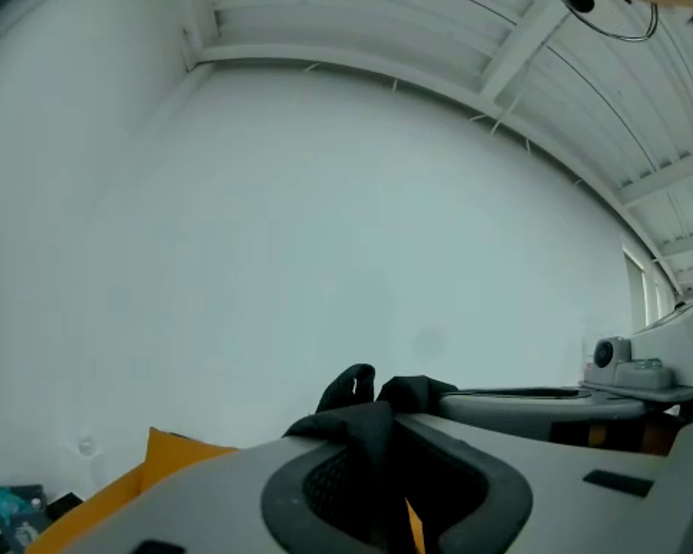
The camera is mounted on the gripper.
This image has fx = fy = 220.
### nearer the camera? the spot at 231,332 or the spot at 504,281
The spot at 231,332

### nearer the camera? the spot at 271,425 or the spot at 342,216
The spot at 271,425

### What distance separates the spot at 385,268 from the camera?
85.3 centimetres

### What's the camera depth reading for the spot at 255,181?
89.3 centimetres

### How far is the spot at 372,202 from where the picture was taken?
92.9 centimetres

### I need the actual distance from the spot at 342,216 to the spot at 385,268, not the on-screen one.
27.6 centimetres

